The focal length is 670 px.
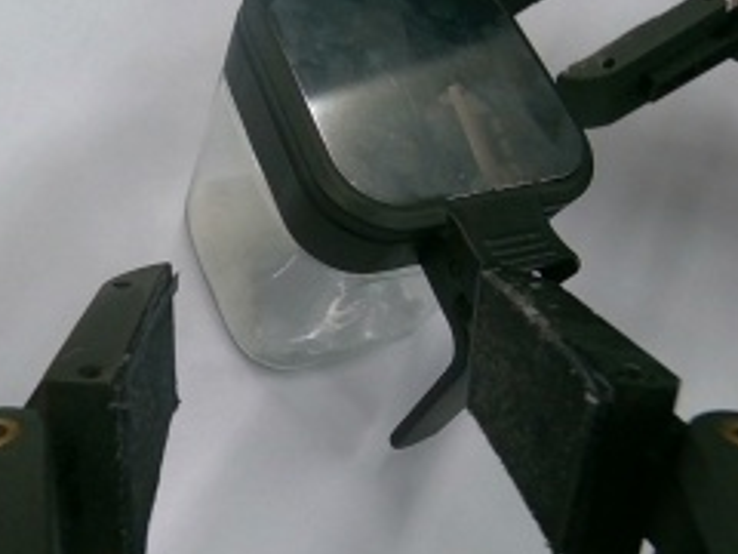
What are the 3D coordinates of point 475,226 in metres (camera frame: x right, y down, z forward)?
(0.019, -0.009, 0.130)

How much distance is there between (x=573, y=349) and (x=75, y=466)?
60 millimetres

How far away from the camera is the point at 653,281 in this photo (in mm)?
287

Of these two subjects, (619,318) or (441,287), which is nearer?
(441,287)

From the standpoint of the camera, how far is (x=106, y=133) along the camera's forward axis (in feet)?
0.725

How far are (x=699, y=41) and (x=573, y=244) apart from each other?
9.9 centimetres

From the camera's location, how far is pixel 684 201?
316 mm

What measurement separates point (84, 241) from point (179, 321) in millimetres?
40

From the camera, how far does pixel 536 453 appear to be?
89 millimetres

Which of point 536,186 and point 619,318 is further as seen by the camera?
point 619,318

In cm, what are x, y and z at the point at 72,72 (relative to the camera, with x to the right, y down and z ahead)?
(-10.6, -7.4, 22.8)

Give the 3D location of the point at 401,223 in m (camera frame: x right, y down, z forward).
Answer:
(0.005, -0.010, 0.125)

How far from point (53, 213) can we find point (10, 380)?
0.057 m

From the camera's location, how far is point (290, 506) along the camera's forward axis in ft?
0.612

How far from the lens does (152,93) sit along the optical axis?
0.776ft

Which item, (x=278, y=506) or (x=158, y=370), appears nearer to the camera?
(x=158, y=370)

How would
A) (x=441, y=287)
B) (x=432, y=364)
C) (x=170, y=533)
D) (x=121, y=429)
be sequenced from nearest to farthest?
1. (x=121, y=429)
2. (x=441, y=287)
3. (x=170, y=533)
4. (x=432, y=364)

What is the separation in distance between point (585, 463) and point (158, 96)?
207 mm

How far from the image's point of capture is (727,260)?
30.9 centimetres

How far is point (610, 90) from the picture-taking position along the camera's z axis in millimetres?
196

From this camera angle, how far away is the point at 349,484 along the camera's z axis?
197 mm

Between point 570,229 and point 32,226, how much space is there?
203 mm

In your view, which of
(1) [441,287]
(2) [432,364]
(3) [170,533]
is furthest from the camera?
(2) [432,364]
